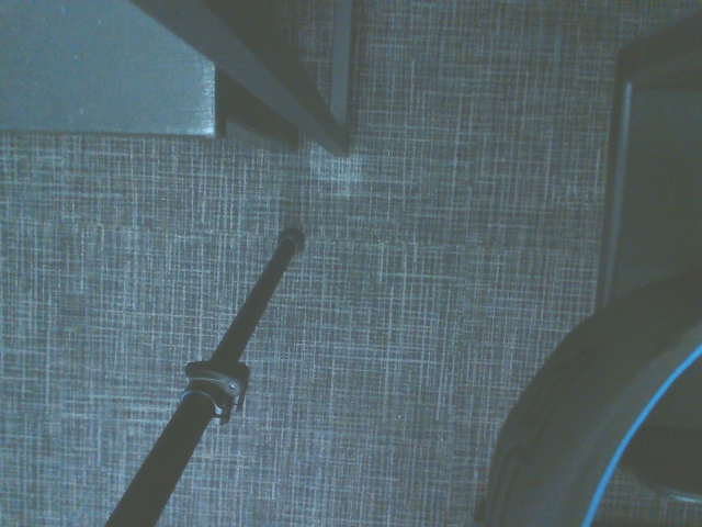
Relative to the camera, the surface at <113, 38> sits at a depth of 34.5 cm.
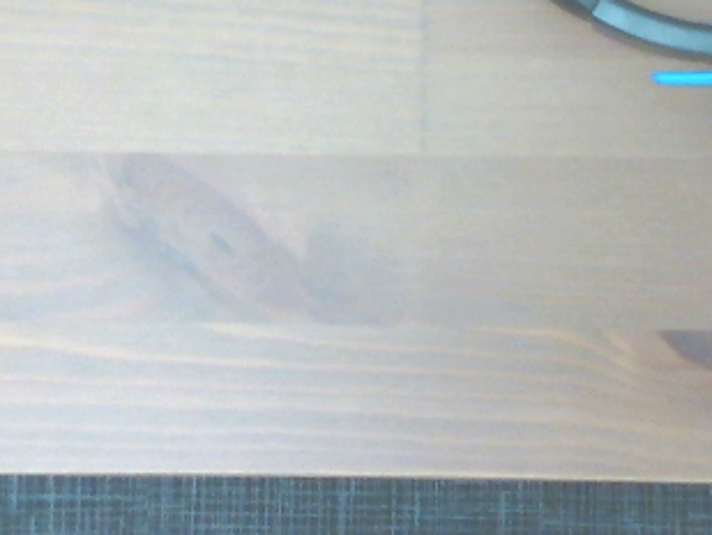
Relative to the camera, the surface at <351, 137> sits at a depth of 38.2 cm.
